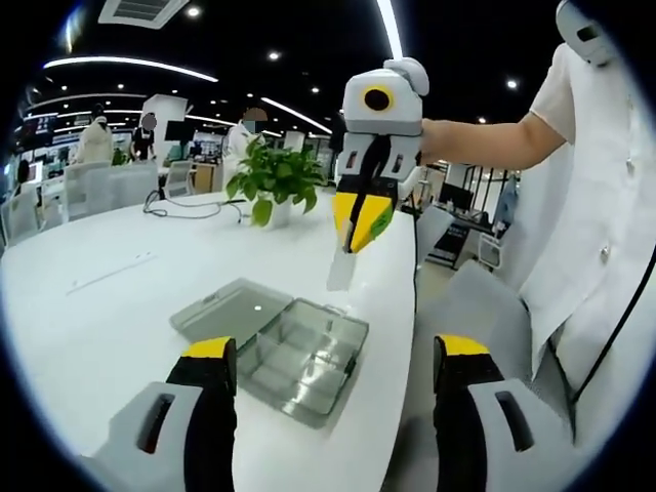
the potted plant at (273, 183)–the box at (304, 354) distance: 21.0 inches
the spot at (247, 282)–the spot at (476, 272) distance: 15.5 inches
the spot at (319, 205)–the spot at (336, 347) distance: 43.3 inches
the spot at (339, 301)–the spot at (358, 249) distance: 10.7 inches
